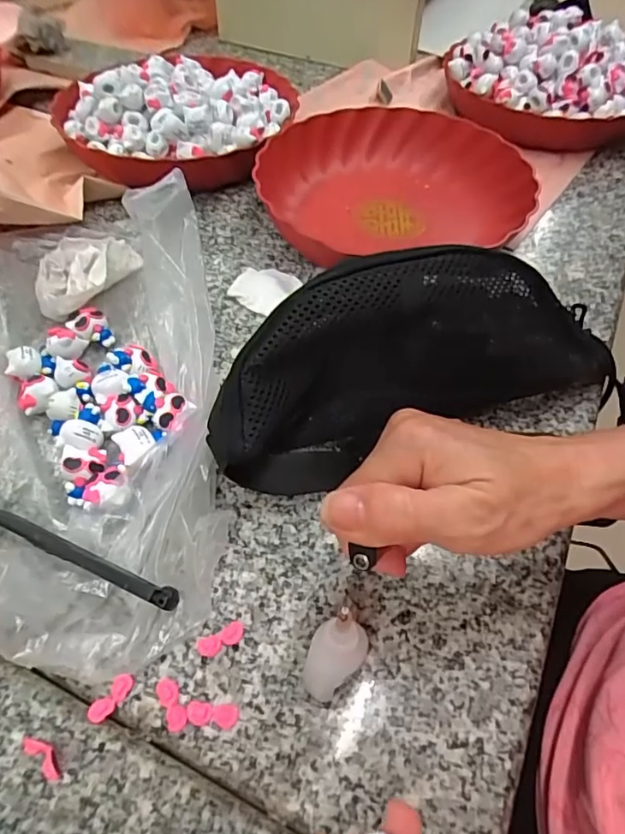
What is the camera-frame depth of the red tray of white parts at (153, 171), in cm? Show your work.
Edges: (50, 109), (297, 109)
Physical span across the view ≈ 26.1 cm
Apparent span = 297 - 50 = 247 px
Focal length ≈ 540 px
Distance = focal length · physical span / apparent span = 540 · 26.1 / 247 = 57.1 cm
